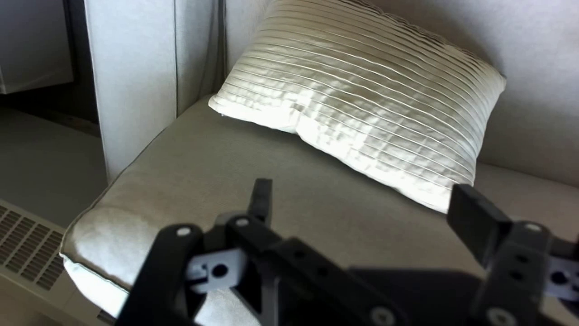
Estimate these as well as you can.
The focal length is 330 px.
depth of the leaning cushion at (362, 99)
0.443 metres.
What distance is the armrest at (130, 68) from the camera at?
0.671 metres.
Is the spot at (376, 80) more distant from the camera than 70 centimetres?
No.
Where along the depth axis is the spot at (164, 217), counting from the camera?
0.445 metres.
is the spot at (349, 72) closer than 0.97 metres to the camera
Yes.
